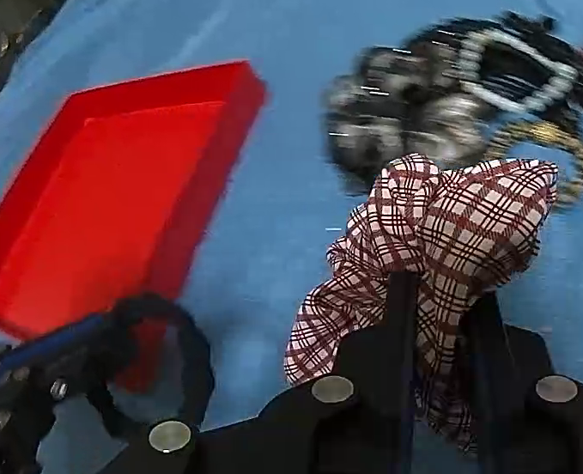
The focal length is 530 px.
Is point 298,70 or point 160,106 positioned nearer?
point 298,70

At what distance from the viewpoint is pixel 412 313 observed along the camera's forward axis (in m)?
0.106

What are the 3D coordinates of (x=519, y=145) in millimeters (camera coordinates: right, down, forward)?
(117, -46, 252)

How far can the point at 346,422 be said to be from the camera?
0.266 ft

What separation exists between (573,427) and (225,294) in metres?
0.242

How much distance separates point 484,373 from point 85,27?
721 mm

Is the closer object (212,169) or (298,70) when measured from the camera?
(212,169)

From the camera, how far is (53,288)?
37.4 cm

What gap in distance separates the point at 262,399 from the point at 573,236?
164mm

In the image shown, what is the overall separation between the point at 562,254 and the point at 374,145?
0.342 ft

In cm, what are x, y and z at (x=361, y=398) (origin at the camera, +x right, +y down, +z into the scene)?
(1.0, 2.7, 8.4)

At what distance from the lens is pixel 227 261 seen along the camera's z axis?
30.9cm

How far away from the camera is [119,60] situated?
0.543 metres

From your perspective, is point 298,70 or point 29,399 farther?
point 298,70

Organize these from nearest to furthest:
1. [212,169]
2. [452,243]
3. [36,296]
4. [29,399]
[452,243] < [29,399] < [212,169] < [36,296]

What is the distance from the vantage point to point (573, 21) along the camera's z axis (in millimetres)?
273

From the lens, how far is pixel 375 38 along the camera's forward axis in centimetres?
35.7

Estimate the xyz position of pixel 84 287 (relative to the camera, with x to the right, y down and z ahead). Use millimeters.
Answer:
(-149, 39, 356)

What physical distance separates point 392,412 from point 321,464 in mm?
15

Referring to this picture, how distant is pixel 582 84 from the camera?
219 mm

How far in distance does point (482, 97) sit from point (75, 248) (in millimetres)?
309

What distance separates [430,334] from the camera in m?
0.111

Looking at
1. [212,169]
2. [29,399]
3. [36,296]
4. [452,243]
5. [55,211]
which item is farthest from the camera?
[55,211]
